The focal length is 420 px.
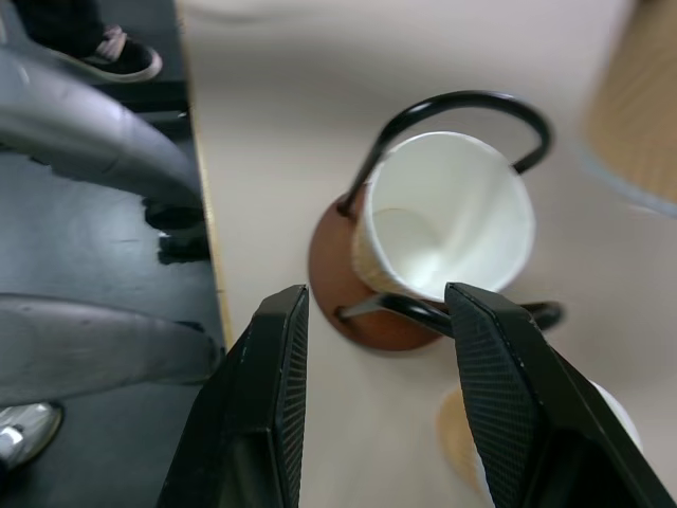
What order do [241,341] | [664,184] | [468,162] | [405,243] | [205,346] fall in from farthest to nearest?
[205,346]
[405,243]
[468,162]
[664,184]
[241,341]

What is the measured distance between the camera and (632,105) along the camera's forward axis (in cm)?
10.6

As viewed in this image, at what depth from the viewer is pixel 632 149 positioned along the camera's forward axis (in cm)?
11.0

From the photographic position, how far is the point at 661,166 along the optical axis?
0.104m

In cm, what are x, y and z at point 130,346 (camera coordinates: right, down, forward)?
(-19.2, 8.7, 39.4)

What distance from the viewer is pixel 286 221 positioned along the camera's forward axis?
273 millimetres

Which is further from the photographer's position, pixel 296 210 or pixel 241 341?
pixel 296 210

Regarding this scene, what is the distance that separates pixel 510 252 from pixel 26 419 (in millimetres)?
926

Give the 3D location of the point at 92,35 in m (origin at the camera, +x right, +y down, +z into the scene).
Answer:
(-0.498, -0.455, 0.855)

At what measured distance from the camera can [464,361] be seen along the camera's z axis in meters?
0.090

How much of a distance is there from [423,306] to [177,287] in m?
0.881

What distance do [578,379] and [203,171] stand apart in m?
0.253

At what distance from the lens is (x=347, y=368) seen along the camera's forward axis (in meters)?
0.261

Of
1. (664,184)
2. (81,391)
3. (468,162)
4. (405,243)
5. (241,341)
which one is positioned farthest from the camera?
(81,391)

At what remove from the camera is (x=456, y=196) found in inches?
9.33

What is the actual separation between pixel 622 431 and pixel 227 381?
58 millimetres

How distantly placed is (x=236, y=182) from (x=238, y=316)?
0.287 feet

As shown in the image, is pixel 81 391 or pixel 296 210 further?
pixel 81 391

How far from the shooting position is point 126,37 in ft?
2.991

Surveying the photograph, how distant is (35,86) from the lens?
0.351 m

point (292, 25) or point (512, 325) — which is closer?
point (512, 325)

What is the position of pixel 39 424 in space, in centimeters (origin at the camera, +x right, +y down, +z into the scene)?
(-55.4, 32.1, 78.2)

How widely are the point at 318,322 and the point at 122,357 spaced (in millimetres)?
225
